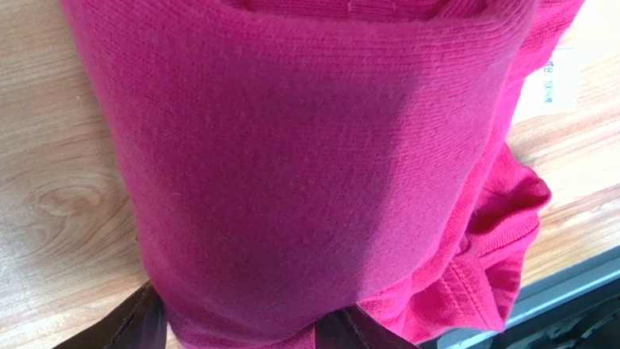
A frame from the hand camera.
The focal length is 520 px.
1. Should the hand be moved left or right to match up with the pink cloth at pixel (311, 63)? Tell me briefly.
Measured against the claw, the pink cloth at pixel (311, 63) lies right.
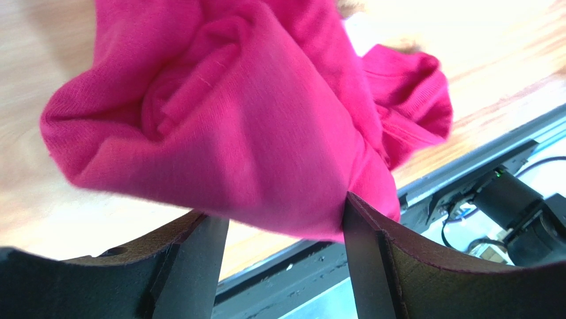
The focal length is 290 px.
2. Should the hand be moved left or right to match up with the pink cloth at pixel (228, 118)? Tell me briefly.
Measured against the claw, the pink cloth at pixel (228, 118) lies left.
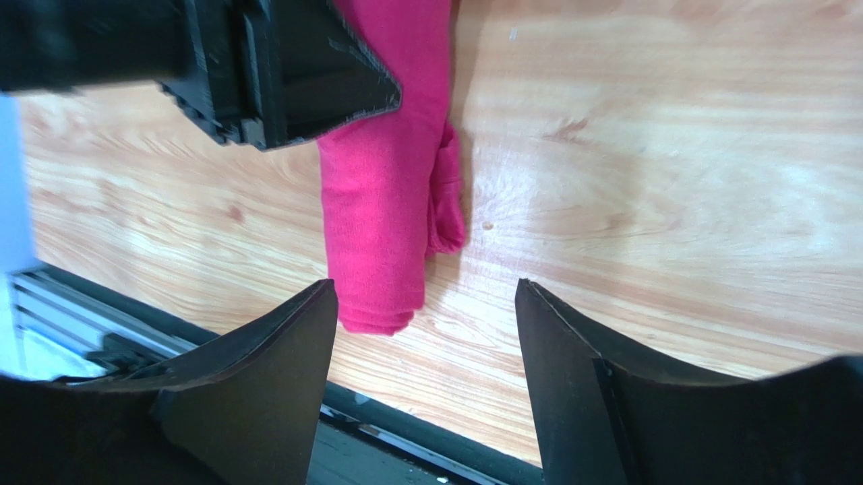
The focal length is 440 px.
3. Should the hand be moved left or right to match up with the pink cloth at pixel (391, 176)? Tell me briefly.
Measured against the claw, the pink cloth at pixel (391, 176) lies left.
